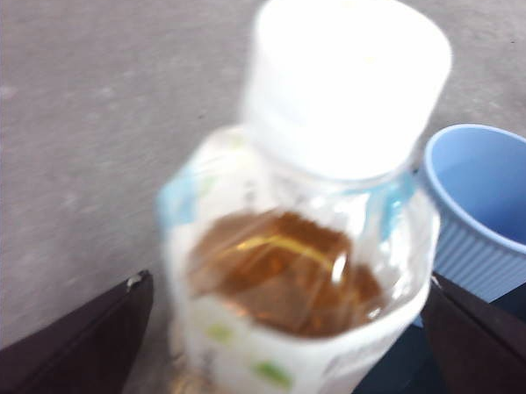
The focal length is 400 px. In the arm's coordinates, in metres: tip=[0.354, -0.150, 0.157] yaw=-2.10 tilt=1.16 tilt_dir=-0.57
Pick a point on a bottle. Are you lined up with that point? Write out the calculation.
Bottle: at (299, 261)
Spot straight below the gripper: (288, 280)
Offset right in the picture: about -0.002 m
Offset up in the picture: about -0.022 m (measured parallel to the ground, though from here the point appears above the landing spot)
Picture right, in the arm's axes = (cos(yaw), sin(yaw)) = (cos(-2.10), sin(-2.10)) = (-0.505, -0.863)
Picture up, in the arm's axes = (-sin(yaw), cos(yaw)) = (0.863, -0.505)
Move = offset right * picture right + offset up * picture up = -0.002 * (-0.505, -0.863) + (-0.022) * (0.863, -0.505) = (-0.018, 0.013) m
Target = tip + move = (0.354, -0.150) + (-0.018, 0.013) = (0.336, -0.137) m
Length of the move = sqrt((-0.018)^2 + 0.013^2) = 0.022 m
Lined up (within 0.02 m)? 0.022 >= 0.02, so no
